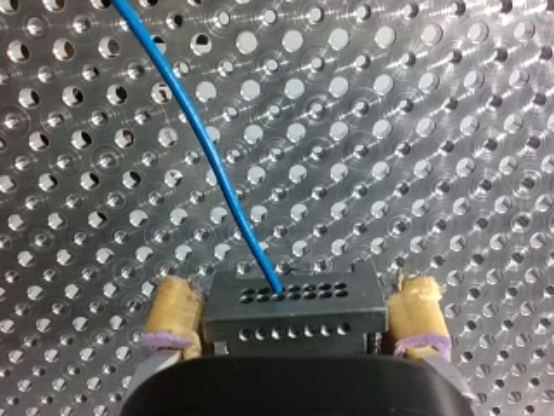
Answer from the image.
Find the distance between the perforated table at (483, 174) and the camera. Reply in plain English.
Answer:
Somewhere near 10.5 inches.
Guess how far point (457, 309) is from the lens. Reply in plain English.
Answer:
I'd estimate 11.6 inches.
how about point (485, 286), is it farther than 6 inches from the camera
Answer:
yes
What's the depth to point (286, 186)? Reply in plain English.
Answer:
It's 10.5 inches away.
